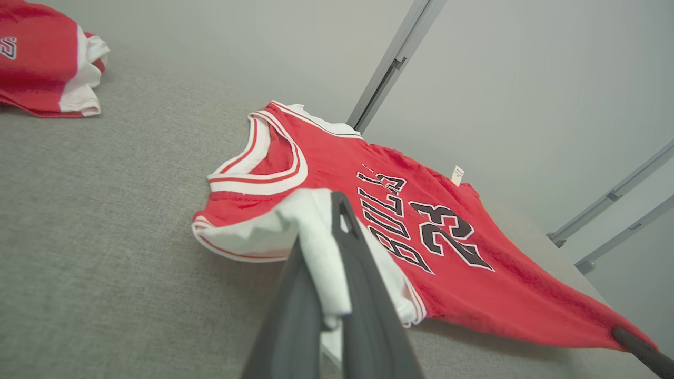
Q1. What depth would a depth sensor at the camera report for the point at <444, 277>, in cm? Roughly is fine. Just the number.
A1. 26

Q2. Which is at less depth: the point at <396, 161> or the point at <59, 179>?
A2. point at <59, 179>

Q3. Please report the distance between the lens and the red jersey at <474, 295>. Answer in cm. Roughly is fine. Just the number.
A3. 26

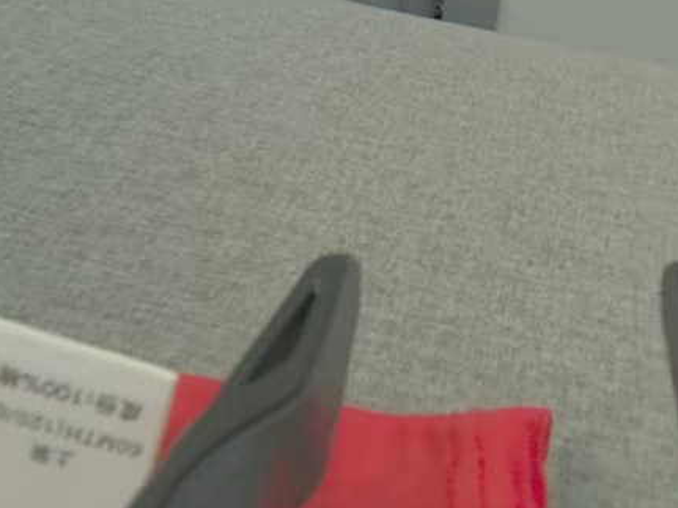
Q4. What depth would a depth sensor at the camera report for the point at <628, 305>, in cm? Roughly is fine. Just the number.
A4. 16

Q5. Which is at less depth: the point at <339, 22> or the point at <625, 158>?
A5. point at <625, 158>

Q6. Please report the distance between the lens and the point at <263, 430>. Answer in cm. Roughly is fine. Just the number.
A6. 8

